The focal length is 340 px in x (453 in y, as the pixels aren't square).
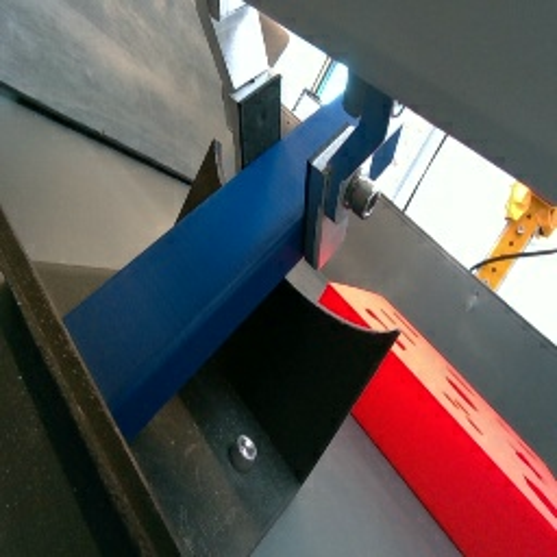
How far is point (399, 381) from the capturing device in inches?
9.76

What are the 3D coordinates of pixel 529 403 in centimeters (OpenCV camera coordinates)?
(35.7, 13.0, 46.6)

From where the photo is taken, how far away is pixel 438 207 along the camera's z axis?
2.161 meters

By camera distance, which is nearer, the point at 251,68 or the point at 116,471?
the point at 116,471

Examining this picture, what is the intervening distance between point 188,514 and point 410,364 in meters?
0.201

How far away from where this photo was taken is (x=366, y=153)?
0.109 metres

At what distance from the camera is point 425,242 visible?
0.546 m

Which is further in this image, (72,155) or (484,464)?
(72,155)

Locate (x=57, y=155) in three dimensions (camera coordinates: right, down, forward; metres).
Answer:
(-0.154, -0.066, 0.241)

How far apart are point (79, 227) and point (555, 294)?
2856 mm

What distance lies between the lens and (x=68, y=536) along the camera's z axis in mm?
89

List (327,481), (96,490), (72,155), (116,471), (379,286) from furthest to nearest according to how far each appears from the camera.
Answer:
(379,286) → (72,155) → (327,481) → (96,490) → (116,471)

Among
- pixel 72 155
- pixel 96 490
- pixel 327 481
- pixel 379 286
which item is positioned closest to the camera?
pixel 96 490

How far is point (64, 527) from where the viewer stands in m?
0.089

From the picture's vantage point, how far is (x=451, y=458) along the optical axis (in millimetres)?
229

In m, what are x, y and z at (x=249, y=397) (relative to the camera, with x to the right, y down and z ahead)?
(-0.011, 0.043, 0.166)

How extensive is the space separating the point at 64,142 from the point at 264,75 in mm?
207

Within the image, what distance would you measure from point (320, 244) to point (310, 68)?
380.6 cm

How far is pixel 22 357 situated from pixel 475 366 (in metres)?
0.545

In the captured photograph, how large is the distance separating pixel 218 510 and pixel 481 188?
8.022ft

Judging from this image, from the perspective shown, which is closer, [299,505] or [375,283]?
[299,505]

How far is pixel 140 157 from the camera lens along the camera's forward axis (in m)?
0.359

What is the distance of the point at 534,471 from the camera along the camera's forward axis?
295 mm
